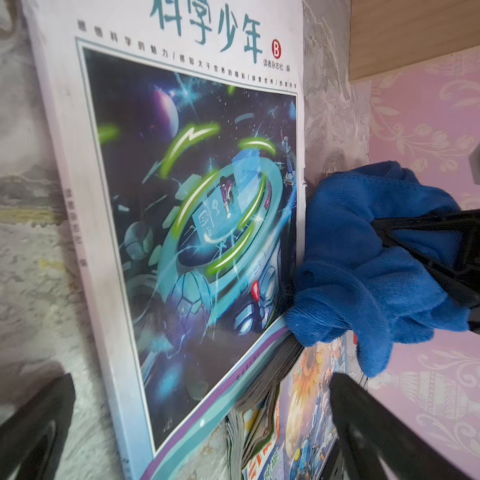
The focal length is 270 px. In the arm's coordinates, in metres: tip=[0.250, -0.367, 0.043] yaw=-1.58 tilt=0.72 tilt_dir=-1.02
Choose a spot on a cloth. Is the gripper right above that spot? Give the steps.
Cloth: at (365, 289)
Where the gripper would land: (161, 351)
Error right in the picture ≈ 0.153 m
Error up in the picture ≈ 0.002 m
Picture right, in the arm's axes = (cos(yaw), sin(yaw)) = (cos(-1.58), sin(-1.58)) = (-0.009, -1.000)
Picture up, in the arm's axes = (-sin(yaw), cos(yaw)) = (1.000, -0.009)
Move = error right * picture right + error up * picture up = 0.153 * (-0.009, -1.000) + 0.002 * (1.000, -0.009) = (0.001, -0.153) m
Goal = tip + move = (0.250, -0.367) + (0.001, -0.153) = (0.251, -0.520) m
Length of the move = sqrt(0.001^2 + (-0.153)^2) = 0.153 m
Lined up (within 0.02 m)? 0.153 >= 0.02, so no
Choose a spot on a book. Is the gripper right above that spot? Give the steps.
Book: at (170, 82)
Where the gripper would land: (161, 351)
Error right in the picture ≈ 0.008 m
Error up in the picture ≈ 0.107 m
Picture right, in the arm's axes = (cos(yaw), sin(yaw)) = (cos(-1.58), sin(-1.58)) = (-0.009, -1.000)
Picture up, in the arm's axes = (-sin(yaw), cos(yaw)) = (1.000, -0.009)
Move = error right * picture right + error up * picture up = 0.008 * (-0.009, -1.000) + 0.107 * (1.000, -0.009) = (0.107, -0.009) m
Goal = tip + move = (0.250, -0.367) + (0.107, -0.009) = (0.357, -0.376) m
Length of the move = sqrt(0.107^2 + (-0.009)^2) = 0.107 m
Lined up (within 0.02 m)? 0.107 >= 0.02, so no
